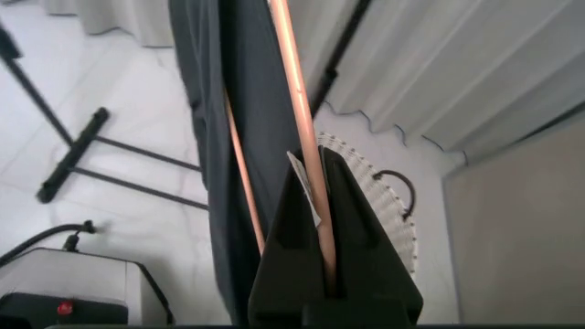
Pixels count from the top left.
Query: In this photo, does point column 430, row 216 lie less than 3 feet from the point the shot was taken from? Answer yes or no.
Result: No
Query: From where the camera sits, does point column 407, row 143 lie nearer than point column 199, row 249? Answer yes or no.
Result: No
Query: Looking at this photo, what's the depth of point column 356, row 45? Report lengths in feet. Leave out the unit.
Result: 4.0
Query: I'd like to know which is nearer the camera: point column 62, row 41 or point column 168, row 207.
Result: point column 168, row 207
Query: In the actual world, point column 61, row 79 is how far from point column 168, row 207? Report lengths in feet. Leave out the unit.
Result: 2.3
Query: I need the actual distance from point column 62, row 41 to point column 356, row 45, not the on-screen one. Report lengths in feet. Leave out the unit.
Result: 4.2
